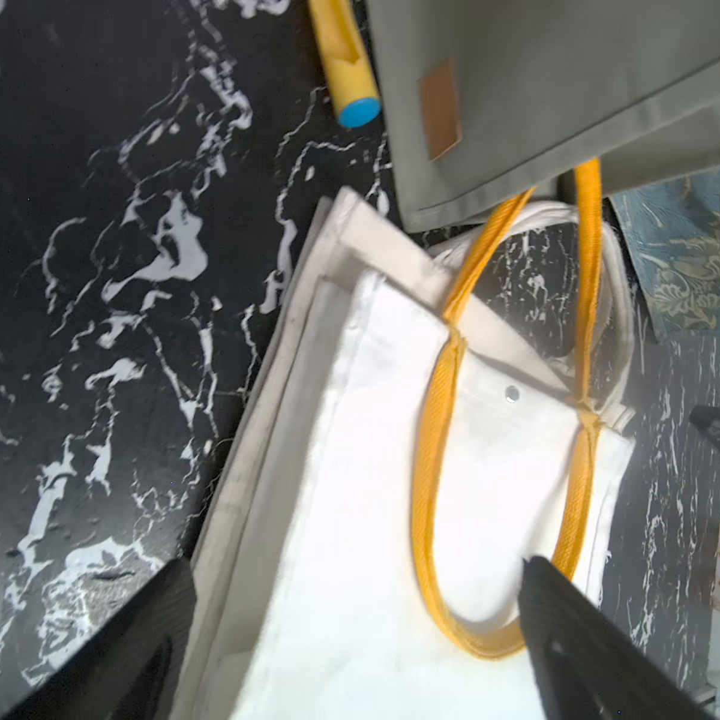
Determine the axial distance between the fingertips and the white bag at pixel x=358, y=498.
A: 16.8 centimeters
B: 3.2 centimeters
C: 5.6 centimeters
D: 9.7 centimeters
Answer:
D
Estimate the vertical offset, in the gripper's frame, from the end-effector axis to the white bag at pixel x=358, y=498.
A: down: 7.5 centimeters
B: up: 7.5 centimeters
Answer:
A
